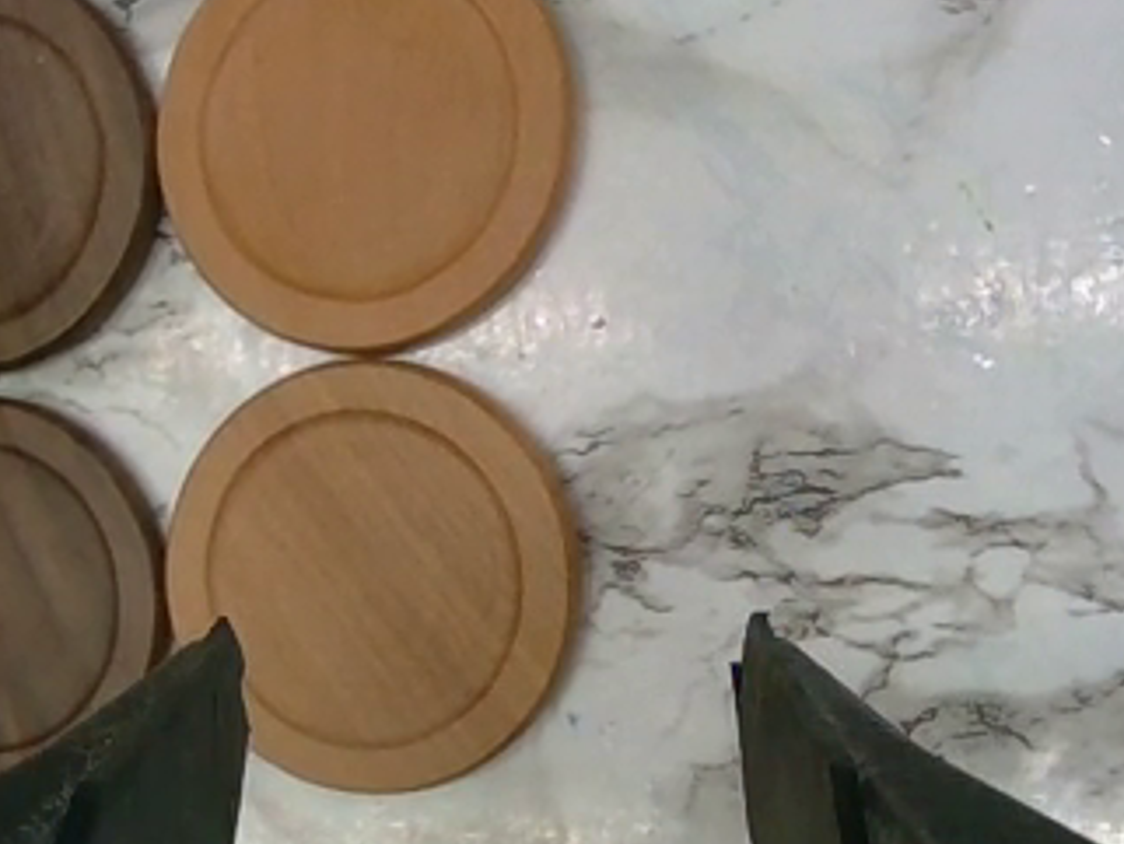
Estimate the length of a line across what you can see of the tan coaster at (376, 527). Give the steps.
Physical size ≈ 8.8 cm
Edge pixels: (258, 396), (500, 744)
Size in pixels = sqrt((500 - 258)^2 + (744 - 396)^2) = 424 px
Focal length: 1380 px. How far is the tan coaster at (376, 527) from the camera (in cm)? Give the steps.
Distance = focal length * physical size / size in pixels = 1380 * 8.8 / 424 = 28.6 cm
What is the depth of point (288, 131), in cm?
28.4
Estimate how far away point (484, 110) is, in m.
0.274
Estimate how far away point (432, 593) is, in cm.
28.1
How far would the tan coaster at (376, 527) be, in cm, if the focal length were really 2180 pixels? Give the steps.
Distance = focal length * physical size / size in pixels = 2180 * 8.8 / 424 = 45.2 cm
